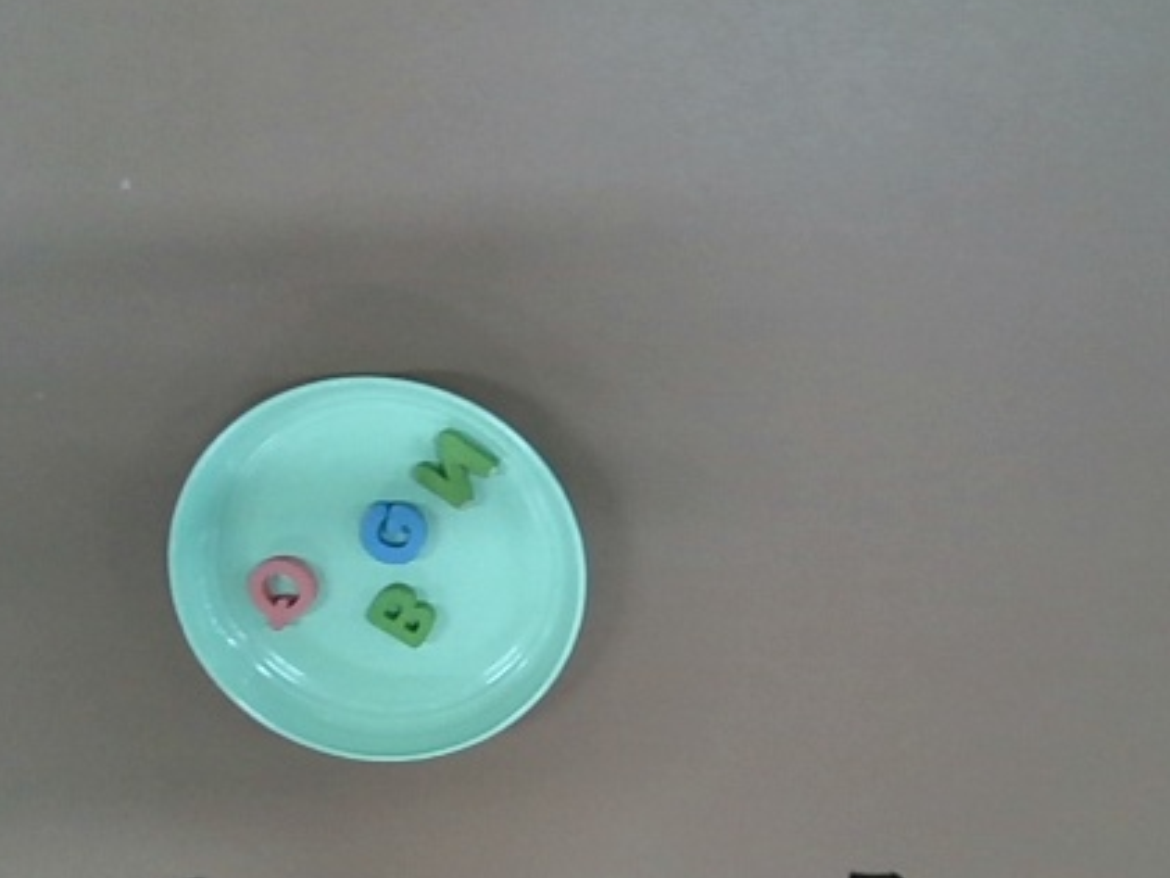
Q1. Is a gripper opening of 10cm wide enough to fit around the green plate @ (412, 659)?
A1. no

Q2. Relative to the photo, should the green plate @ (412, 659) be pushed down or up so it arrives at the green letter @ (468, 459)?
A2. up

